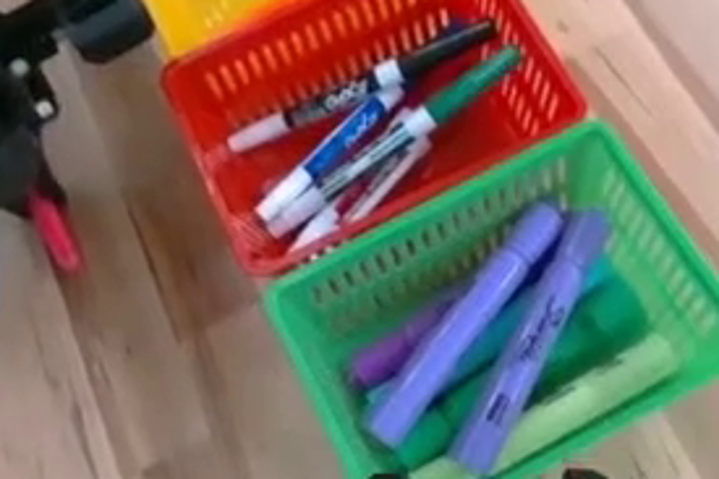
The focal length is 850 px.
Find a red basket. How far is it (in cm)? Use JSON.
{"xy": [380, 14], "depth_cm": 38.7}
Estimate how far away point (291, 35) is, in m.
0.38
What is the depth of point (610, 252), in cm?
36.0
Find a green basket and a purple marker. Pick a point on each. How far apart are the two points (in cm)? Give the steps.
Green basket: pixel (362, 289), depth ≈ 35.0 cm
Purple marker: pixel (422, 383), depth ≈ 33.0 cm
Difference across the image ≈ 4.5 cm
Depth difference = 35.0 - 33.0 = 2.0 cm
Distance = sqrt(difference across the image^2 + depth difference^2) = sqrt(4.5^2 + 2.0^2) = 4.9 cm
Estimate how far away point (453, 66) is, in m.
0.39
